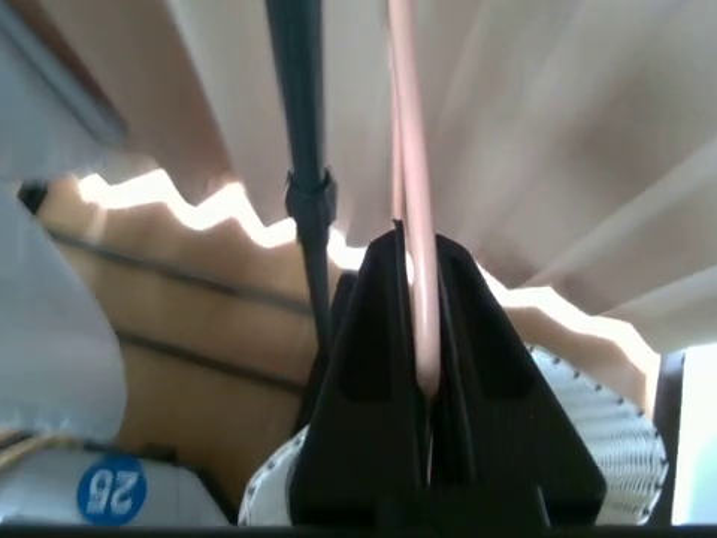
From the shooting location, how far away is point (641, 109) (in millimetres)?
486

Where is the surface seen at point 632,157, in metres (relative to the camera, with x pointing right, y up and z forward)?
(0.333, 0.135, 0.570)

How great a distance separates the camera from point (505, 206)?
0.766m

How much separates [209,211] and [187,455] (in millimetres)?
507

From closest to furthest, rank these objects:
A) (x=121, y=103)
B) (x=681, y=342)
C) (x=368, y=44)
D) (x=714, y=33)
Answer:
(x=714, y=33) → (x=368, y=44) → (x=121, y=103) → (x=681, y=342)

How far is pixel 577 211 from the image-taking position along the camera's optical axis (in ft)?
2.388

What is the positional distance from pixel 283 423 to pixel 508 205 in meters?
0.618

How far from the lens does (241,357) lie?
101.9 centimetres

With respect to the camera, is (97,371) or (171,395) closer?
(97,371)

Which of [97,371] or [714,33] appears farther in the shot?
[97,371]

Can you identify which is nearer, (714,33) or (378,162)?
(714,33)

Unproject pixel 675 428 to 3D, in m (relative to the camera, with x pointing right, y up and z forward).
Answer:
(0.632, -0.317, 0.926)

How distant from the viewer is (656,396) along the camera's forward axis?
994 mm

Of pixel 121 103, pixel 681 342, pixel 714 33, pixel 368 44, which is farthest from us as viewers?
pixel 681 342

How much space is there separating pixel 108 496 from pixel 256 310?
17.26 inches

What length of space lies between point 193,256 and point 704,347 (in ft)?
3.499

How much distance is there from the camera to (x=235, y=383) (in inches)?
39.65

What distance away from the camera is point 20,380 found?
1.908 ft

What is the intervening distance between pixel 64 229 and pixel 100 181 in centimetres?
12.6

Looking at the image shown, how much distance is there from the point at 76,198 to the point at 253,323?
46.8cm

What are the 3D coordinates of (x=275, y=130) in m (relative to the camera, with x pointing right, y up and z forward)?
(-0.124, 0.207, 0.735)

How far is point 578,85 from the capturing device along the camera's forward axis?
0.473 metres

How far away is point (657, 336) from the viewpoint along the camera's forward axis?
1031 mm
